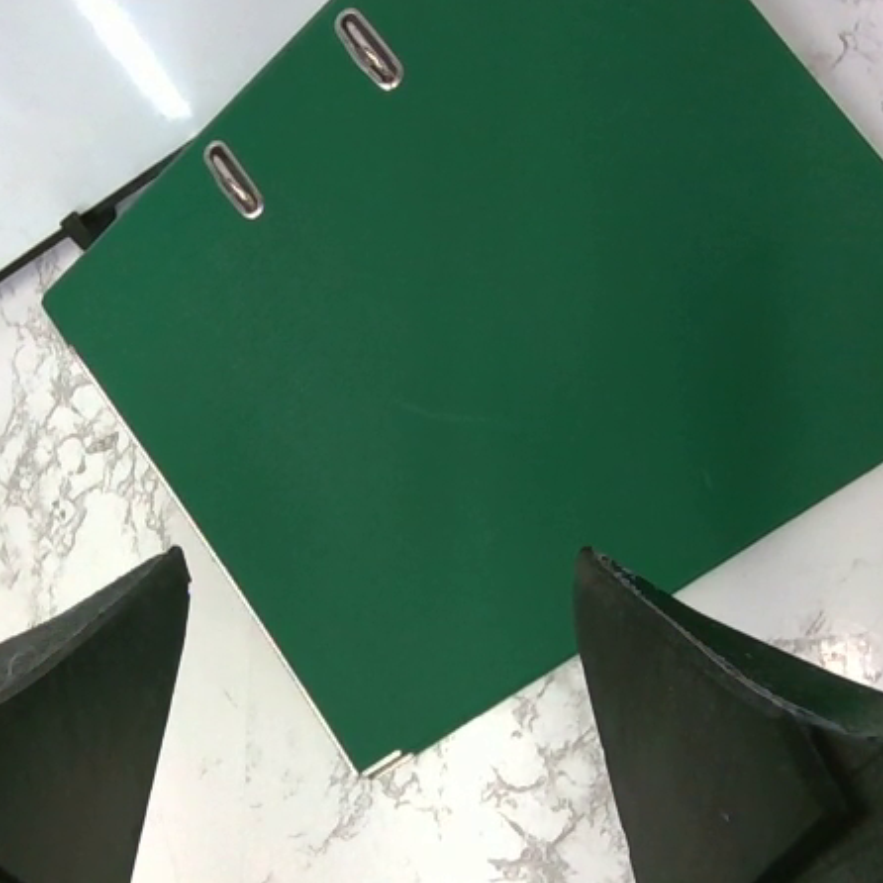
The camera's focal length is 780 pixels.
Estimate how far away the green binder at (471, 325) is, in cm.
31.9
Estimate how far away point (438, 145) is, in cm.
31.6
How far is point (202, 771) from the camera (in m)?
0.398
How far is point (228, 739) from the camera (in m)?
0.393
